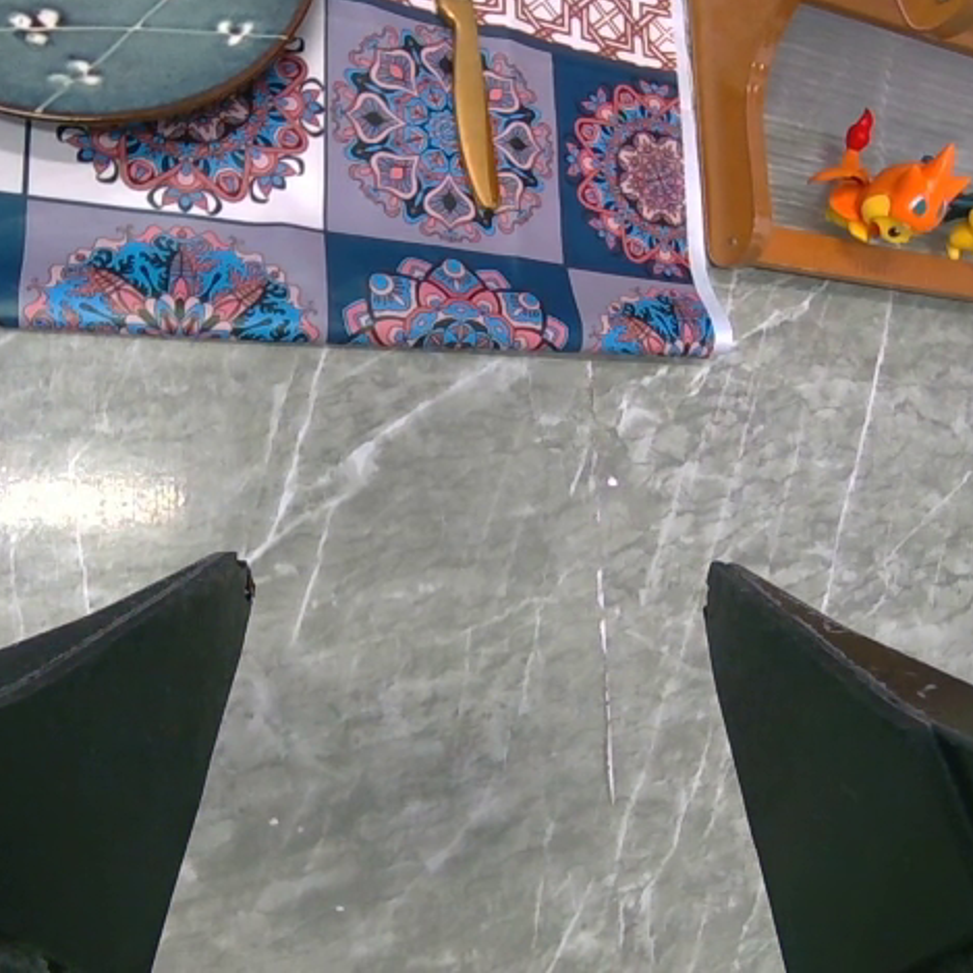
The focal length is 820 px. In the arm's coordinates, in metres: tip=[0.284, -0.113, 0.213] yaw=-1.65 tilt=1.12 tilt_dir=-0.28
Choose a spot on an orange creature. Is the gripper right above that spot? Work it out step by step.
Orange creature: pixel (899, 204)
Spot straight below the gripper: (305, 611)
Gap right in the picture ≈ 0.259 m
Gap up in the picture ≈ 0.198 m
Picture right, in the arm's axes = (cos(yaw), sin(yaw)) = (cos(-1.65), sin(-1.65)) = (-0.079, -0.997)
Picture up, in the arm's axes = (-sin(yaw), cos(yaw)) = (0.997, -0.079)
Move = gap right × picture right + gap up × picture up = 0.259 × (-0.079, -0.997) + 0.198 × (0.997, -0.079) = (0.177, -0.274) m
New position = tip + move = (0.284, -0.113) + (0.177, -0.274) = (0.461, -0.387) m
Distance to move = √(0.177² + (-0.274)²) = 0.326 m
Lined up (within 0.02 m)? 0.326 ≥ 0.02, so no
